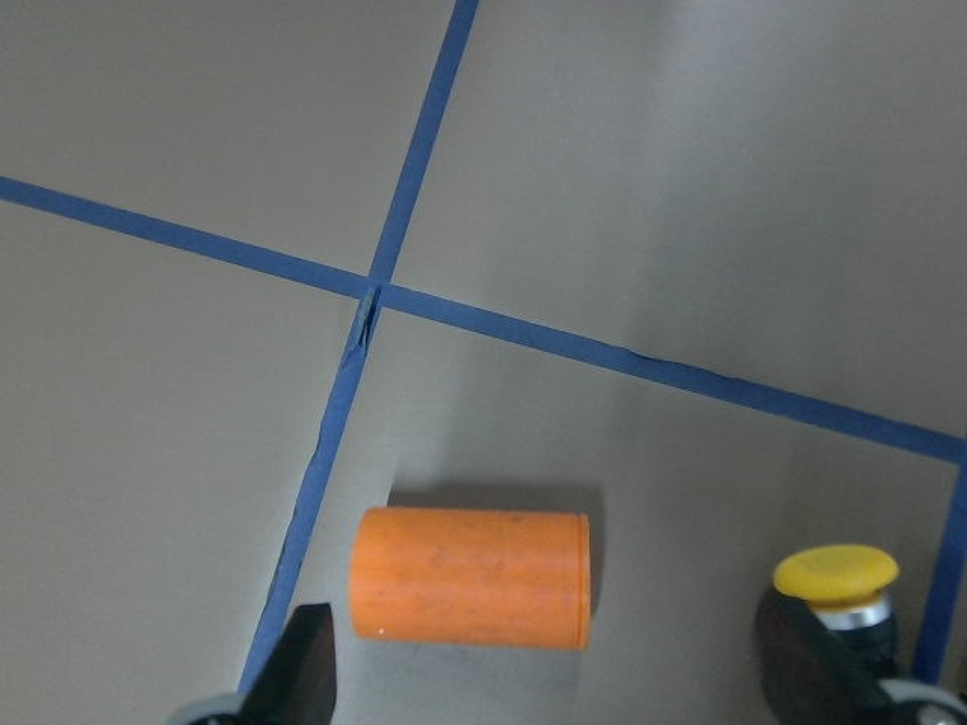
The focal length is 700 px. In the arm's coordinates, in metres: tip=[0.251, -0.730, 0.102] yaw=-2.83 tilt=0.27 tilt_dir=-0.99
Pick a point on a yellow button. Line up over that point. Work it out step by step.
Yellow button: pixel (843, 574)
Going straight down, the gripper lands at: (544, 571)
Gap right in the picture ~ 0.096 m
Gap up in the picture ~ -0.002 m
Picture right, in the arm's axes = (cos(yaw), sin(yaw)) = (cos(-2.83), sin(-2.83)) = (-0.952, -0.307)
Picture up, in the arm's axes = (-sin(yaw), cos(yaw)) = (0.307, -0.952)
Move = gap right * picture right + gap up * picture up = 0.096 * (-0.952, -0.307) + (-0.002) * (0.307, -0.952) = (-0.092, -0.028) m
Target = tip + move = (0.251, -0.730) + (-0.092, -0.028) = (0.159, -0.758) m
Length of the move = sqrt((-0.092)**2 + (-0.028)**2) = 0.096 m
Lined up before moving (within 0.02 m)? 0.096 >= 0.02, so no
